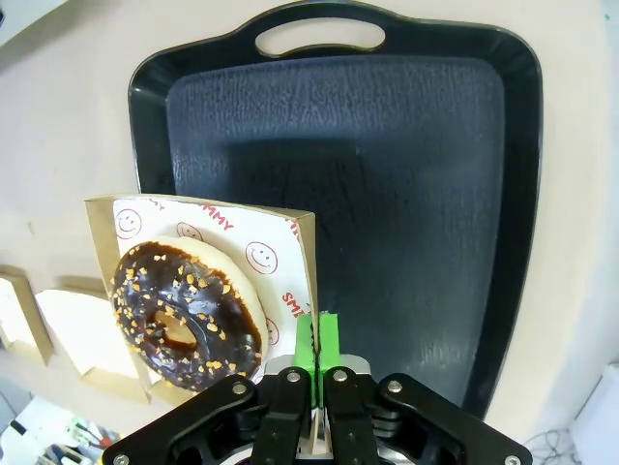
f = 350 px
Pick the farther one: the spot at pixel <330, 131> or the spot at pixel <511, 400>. The spot at pixel <511, 400>.
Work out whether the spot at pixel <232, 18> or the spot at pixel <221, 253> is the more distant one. The spot at pixel <232, 18>.
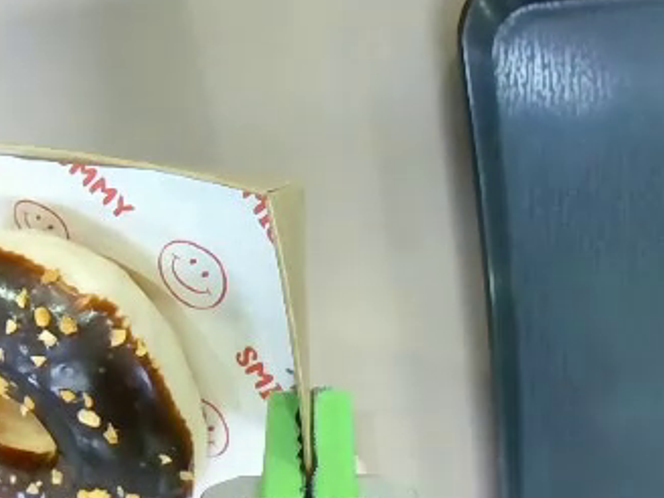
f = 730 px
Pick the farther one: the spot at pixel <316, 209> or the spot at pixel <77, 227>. The spot at pixel <316, 209>.
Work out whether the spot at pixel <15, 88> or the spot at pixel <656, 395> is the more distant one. The spot at pixel <656, 395>.
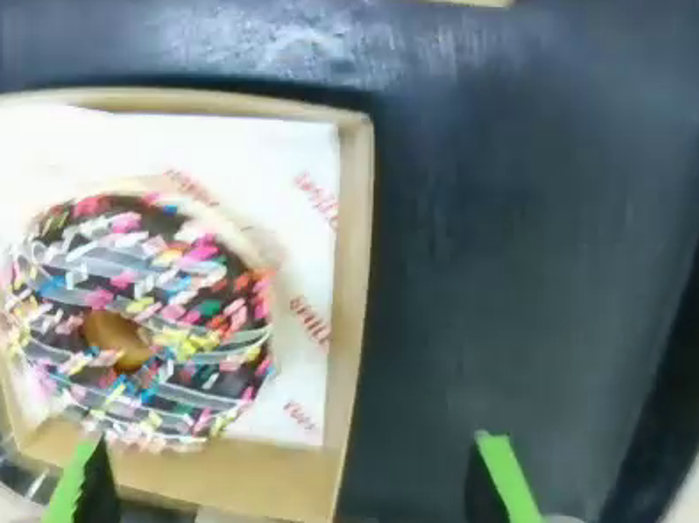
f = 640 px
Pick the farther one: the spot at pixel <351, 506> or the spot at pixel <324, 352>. The spot at pixel <351, 506>.
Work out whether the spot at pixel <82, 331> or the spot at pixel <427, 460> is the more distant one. The spot at pixel <427, 460>.
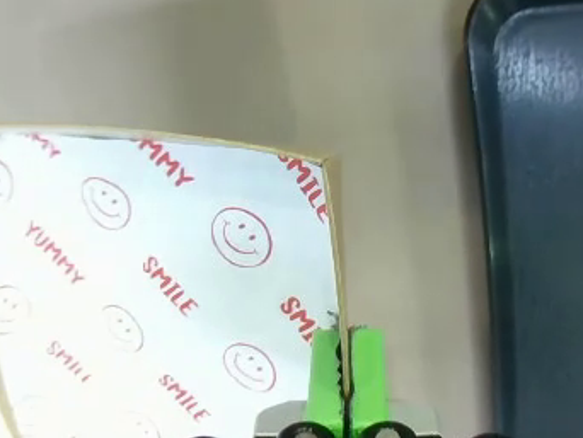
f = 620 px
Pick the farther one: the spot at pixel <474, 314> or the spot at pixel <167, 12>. The spot at pixel <474, 314>.
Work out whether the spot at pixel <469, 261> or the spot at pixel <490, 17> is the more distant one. The spot at pixel <469, 261>.
